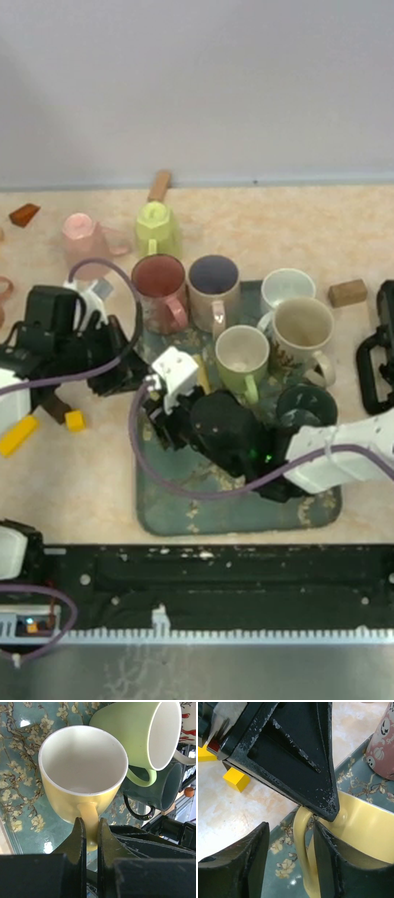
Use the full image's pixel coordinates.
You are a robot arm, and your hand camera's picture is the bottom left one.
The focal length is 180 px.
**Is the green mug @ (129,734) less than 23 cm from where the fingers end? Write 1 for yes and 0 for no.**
1

